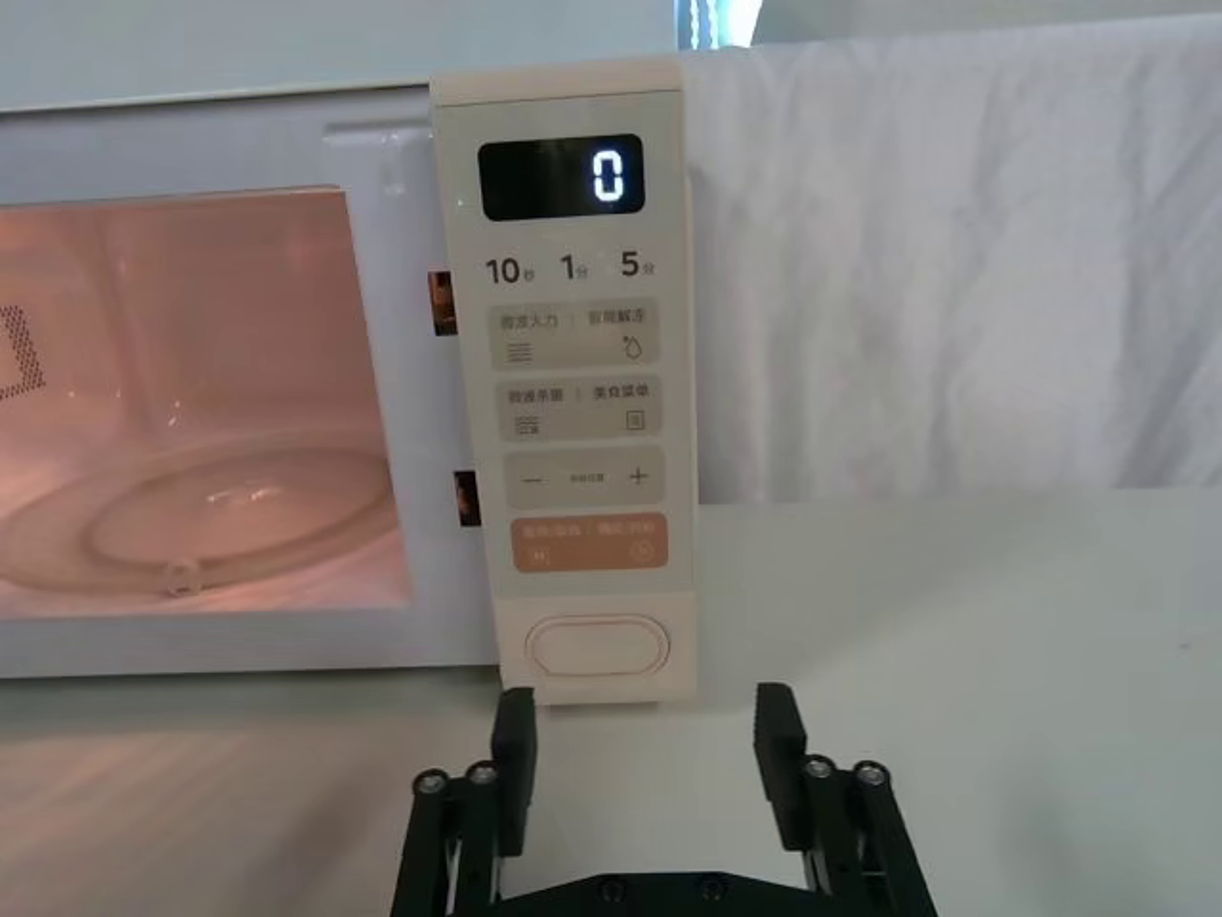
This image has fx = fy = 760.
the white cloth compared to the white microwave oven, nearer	the white microwave oven
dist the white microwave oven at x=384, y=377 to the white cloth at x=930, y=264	44.3cm
